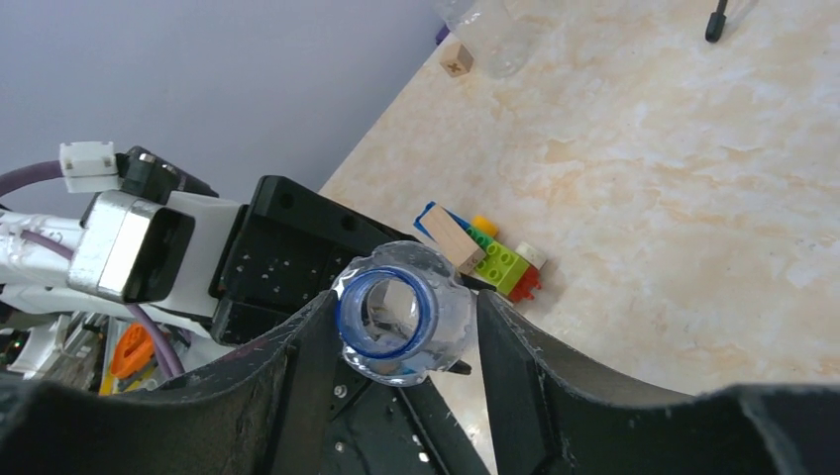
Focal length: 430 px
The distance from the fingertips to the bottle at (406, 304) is 14mm.
